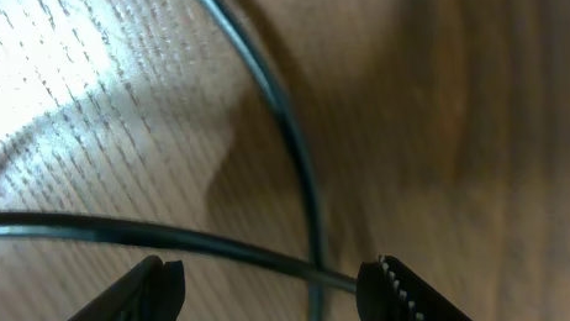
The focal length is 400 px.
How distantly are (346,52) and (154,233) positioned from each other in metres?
0.07

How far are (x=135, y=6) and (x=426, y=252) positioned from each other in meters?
0.11

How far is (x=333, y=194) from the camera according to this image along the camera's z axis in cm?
12.1

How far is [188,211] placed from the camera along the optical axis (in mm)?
118

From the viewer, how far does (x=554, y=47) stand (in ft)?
0.36

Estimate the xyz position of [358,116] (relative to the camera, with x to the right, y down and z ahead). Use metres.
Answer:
(0.020, -0.012, 0.112)

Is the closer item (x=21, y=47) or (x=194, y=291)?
(x=21, y=47)

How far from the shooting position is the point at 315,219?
124 millimetres

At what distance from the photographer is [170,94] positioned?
4.05 inches

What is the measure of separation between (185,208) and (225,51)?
0.05 m

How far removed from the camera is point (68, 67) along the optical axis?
3.83 inches

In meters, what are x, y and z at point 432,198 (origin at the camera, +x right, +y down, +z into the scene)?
(0.045, 0.012, 0.126)

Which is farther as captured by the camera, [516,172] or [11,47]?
[516,172]

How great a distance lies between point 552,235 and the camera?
138 mm

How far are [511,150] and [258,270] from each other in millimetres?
86

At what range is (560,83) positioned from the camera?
0.12 metres

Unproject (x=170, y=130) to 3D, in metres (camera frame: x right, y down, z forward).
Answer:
(-0.031, -0.008, 0.107)

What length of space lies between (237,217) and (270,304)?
0.04 metres

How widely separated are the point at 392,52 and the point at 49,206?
104 mm

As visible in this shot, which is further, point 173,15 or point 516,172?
point 516,172

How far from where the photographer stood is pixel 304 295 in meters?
0.14
